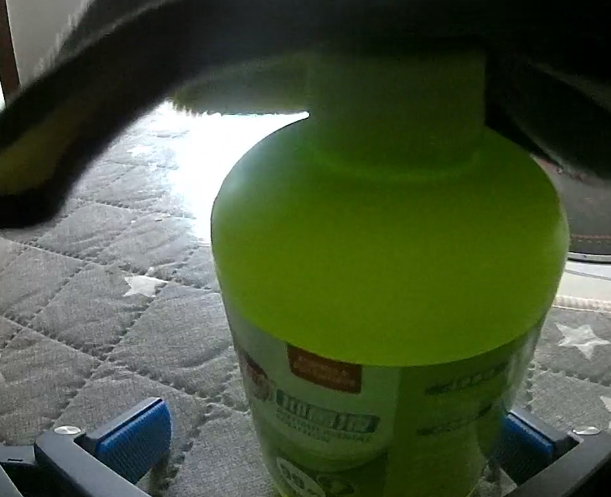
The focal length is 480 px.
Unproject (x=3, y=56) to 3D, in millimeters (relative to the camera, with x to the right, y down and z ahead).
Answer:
(-1188, -780, 1526)

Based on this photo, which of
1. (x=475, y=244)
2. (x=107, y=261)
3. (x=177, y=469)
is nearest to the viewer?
(x=475, y=244)

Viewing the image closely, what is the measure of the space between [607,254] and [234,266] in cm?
23.6

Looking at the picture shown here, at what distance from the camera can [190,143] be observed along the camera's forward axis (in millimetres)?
367

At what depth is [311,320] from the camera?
2.91 inches

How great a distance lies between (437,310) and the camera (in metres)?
0.070

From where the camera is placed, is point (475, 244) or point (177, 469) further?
point (177, 469)

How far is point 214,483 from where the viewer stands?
0.435 ft

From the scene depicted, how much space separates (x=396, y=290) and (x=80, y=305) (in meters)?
0.183

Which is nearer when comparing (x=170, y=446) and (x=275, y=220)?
(x=275, y=220)

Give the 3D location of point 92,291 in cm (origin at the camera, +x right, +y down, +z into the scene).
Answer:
(-10.2, 1.9, 21.6)

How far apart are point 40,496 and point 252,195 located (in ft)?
0.246

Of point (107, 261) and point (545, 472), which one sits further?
point (107, 261)

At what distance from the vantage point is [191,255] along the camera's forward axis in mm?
238

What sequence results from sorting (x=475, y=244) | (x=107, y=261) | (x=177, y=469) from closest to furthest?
(x=475, y=244) → (x=177, y=469) → (x=107, y=261)

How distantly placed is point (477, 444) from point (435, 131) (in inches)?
2.55

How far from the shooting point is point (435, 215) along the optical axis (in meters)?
0.071

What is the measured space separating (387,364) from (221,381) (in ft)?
0.354

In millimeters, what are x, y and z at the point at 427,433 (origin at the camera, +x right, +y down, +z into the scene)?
(23, 34, 83)

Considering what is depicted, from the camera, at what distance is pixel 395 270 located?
0.070m

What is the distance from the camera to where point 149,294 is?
0.698 feet

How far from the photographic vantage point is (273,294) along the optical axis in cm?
7.7

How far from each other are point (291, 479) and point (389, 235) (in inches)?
2.74
